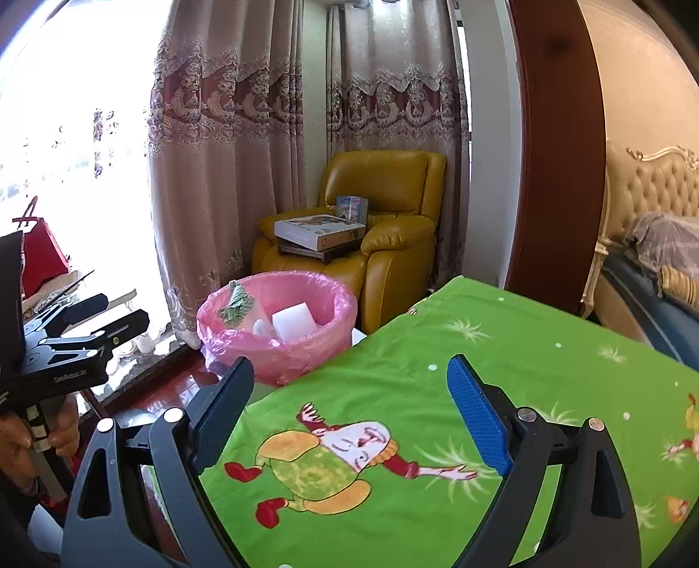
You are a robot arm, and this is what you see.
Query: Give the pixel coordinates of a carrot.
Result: Not visible
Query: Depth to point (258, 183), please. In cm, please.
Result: 146.4cm
